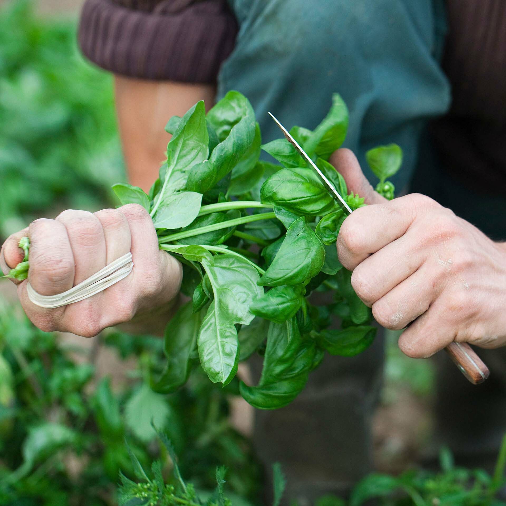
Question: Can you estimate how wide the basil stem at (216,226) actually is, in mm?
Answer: 4 mm.

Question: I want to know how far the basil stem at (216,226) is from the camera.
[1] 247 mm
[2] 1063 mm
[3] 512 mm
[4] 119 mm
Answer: 3

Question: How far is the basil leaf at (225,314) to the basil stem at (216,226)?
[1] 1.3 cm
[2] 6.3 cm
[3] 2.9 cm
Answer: 2

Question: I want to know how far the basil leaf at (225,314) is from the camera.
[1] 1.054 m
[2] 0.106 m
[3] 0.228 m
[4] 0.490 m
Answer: 4

